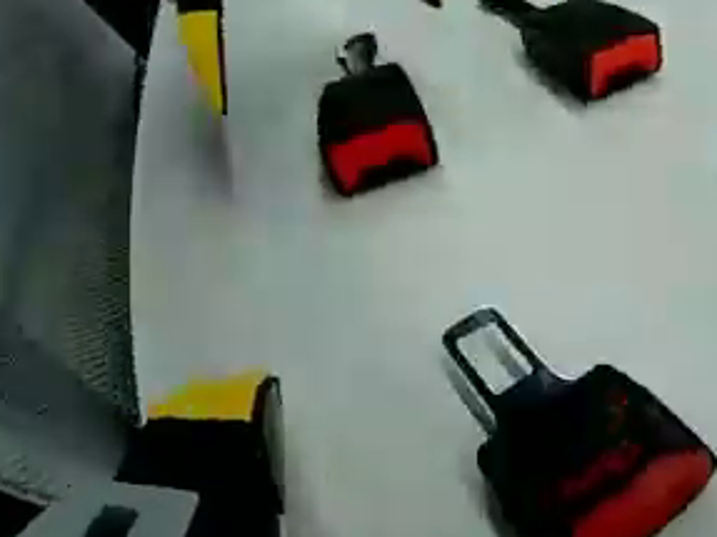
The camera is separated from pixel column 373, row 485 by 140 mm.
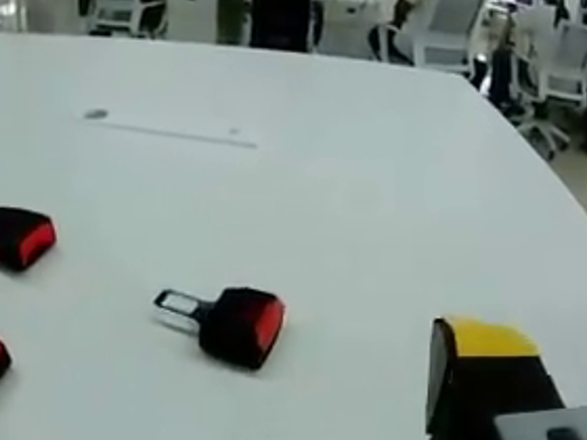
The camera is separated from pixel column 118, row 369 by 280 mm.
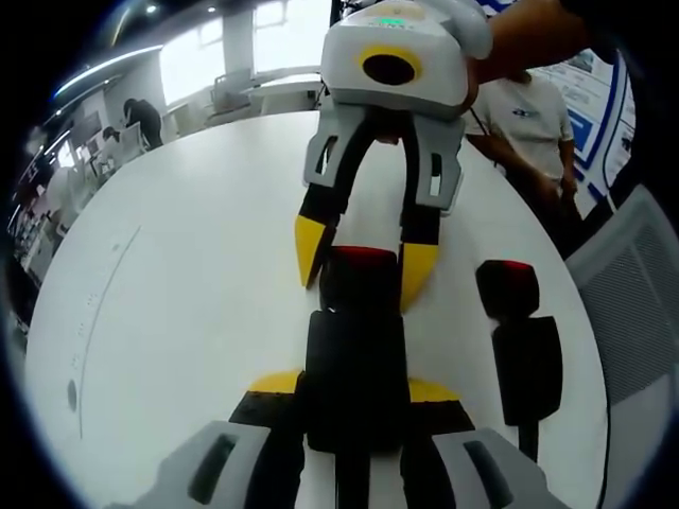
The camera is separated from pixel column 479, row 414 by 105 mm.
